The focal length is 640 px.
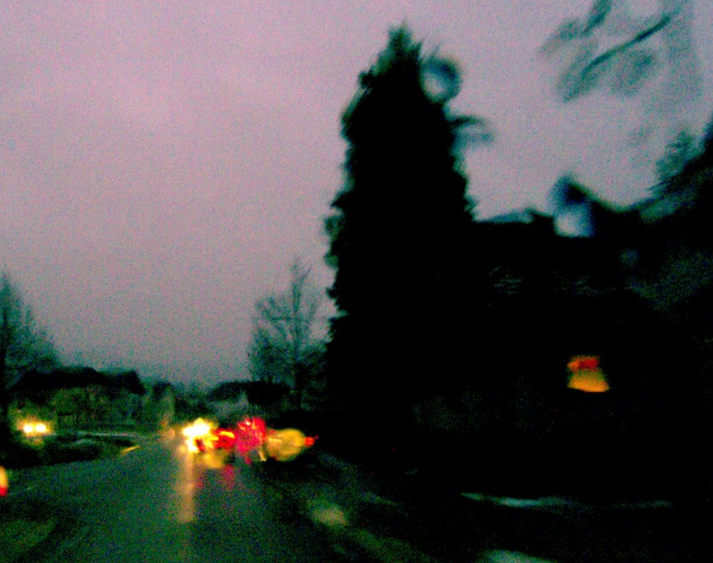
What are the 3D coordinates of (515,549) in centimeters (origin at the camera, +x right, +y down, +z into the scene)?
(172, 283, 718)

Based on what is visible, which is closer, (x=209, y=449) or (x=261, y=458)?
(x=261, y=458)

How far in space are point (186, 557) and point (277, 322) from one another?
11952mm

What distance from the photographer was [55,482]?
9.02 m

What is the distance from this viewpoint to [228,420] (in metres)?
25.8

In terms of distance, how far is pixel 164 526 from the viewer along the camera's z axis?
814 centimetres

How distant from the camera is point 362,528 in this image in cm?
859

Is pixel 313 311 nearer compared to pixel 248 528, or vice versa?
pixel 248 528

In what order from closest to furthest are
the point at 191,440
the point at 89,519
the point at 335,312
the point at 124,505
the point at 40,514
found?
1. the point at 40,514
2. the point at 89,519
3. the point at 124,505
4. the point at 335,312
5. the point at 191,440

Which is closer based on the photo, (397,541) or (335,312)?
(397,541)

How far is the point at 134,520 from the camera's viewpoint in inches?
347

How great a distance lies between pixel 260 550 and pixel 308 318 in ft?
37.9

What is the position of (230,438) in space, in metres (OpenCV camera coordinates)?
(-4.92, 6.16, 25.57)

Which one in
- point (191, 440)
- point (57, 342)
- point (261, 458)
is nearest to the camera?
point (261, 458)

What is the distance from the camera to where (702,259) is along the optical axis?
73.3ft

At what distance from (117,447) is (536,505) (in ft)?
87.7

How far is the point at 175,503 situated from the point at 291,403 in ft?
24.3

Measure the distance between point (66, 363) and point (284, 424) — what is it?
1488 cm

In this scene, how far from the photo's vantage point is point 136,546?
6957 millimetres

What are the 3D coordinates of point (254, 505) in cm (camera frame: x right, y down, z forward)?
(-164, 378, 1078)

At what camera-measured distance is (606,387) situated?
61.8 ft

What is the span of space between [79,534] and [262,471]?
10.5 meters

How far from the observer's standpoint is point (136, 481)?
15.2m
